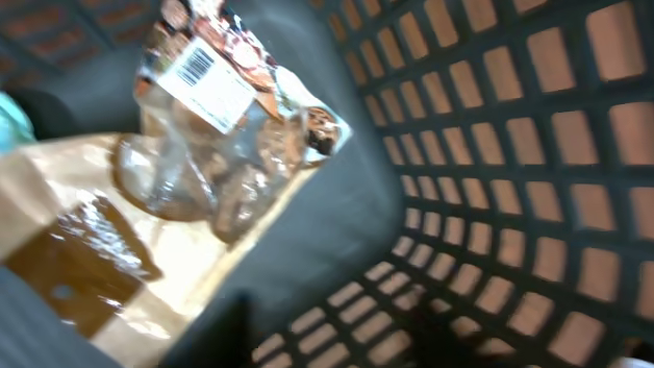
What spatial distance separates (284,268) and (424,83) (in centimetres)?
17.7

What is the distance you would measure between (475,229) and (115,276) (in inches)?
9.67

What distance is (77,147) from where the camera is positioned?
0.699 ft

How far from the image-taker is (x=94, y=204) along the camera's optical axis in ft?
0.733

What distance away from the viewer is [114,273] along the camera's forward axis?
23.1 centimetres

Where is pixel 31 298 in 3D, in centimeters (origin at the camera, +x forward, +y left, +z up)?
(22.2, 19.6, -7.6)

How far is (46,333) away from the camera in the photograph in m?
0.226

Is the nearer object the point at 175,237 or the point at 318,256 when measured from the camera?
the point at 175,237

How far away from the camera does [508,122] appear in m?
0.164

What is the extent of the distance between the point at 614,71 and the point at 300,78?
0.200 metres

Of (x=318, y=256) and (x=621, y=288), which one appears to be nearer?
(x=621, y=288)

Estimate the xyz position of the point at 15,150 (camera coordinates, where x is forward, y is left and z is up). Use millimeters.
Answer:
(194, 181, 19)

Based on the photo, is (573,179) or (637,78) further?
(573,179)

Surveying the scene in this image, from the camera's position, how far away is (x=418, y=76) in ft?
0.662

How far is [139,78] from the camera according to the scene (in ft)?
0.754

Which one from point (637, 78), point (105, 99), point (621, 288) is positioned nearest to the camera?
point (637, 78)

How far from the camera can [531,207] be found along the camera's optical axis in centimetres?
17.6

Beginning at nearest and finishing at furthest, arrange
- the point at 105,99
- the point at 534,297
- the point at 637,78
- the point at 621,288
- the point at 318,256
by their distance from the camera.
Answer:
1. the point at 637,78
2. the point at 621,288
3. the point at 534,297
4. the point at 105,99
5. the point at 318,256

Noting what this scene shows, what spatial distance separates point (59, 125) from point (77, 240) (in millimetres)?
78

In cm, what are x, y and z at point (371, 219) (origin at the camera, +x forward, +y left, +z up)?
(29.6, -3.9, -3.1)

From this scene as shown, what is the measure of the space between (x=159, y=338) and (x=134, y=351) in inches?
0.72

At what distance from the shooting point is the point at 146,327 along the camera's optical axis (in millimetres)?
238

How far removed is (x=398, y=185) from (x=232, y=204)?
0.135 meters
